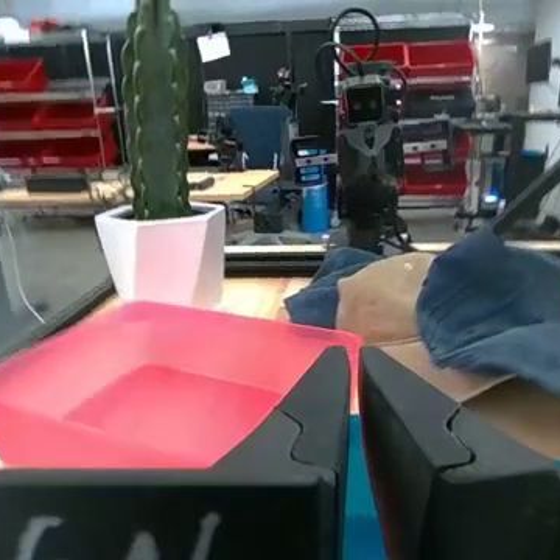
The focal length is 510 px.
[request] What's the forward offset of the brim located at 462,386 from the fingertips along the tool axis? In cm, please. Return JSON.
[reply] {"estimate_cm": 25.4}
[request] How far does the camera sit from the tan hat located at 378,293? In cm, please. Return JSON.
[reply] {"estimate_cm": 50.9}
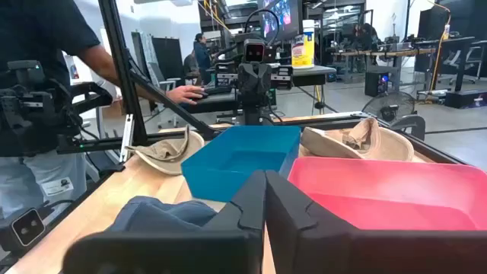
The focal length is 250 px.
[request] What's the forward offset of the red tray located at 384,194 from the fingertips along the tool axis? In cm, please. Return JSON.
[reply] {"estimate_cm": 24.0}
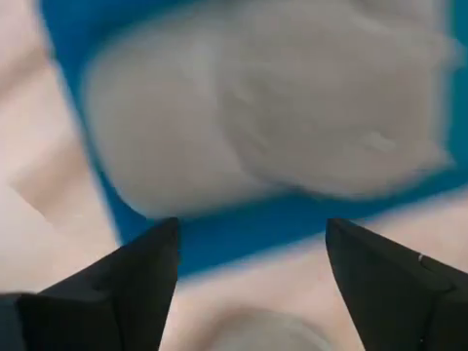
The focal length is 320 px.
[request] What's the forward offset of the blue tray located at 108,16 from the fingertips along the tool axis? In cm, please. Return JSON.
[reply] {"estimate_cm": 13.5}
